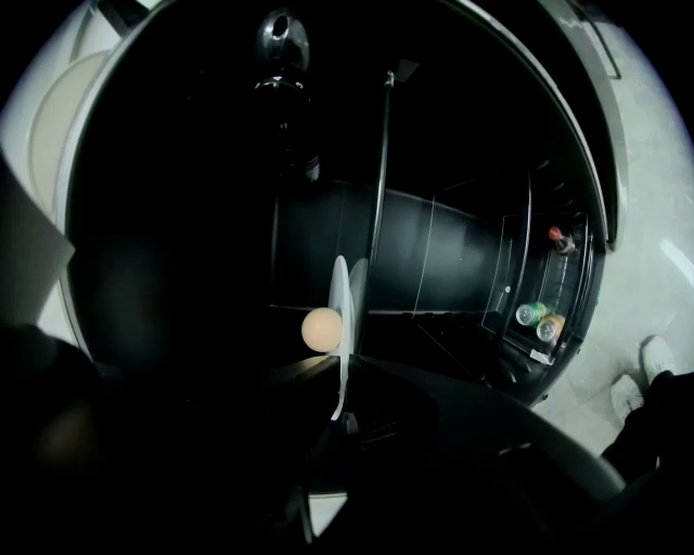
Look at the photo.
Depth estimate for the spot at (458, 262), please. (in m) Leave out the unit.
0.373

What's the distance from my viewpoint to the spot at (448, 237), in m? Leave out the unit.
0.354

Ranking the spot at (278, 210) and the spot at (492, 284) by distance from the camera, which comes out farther?
spot at (492, 284)

Give the depth of the spot at (428, 208) relative to the camera. (in m) Leave out the unit.
0.333

Work out how far the spot at (472, 267) is from the camera's viewpoint. (in m) Leave out the unit.
0.381

Estimate the distance from the camera to the spot at (454, 231). (in m) Leave out the unit.
0.352

